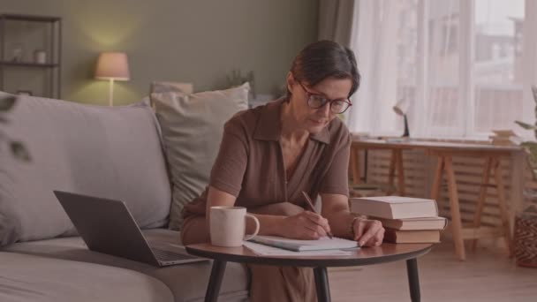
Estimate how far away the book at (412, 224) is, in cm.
180.6
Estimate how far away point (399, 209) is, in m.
1.833
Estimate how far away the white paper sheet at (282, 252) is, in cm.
159.6
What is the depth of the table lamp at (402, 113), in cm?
555.5
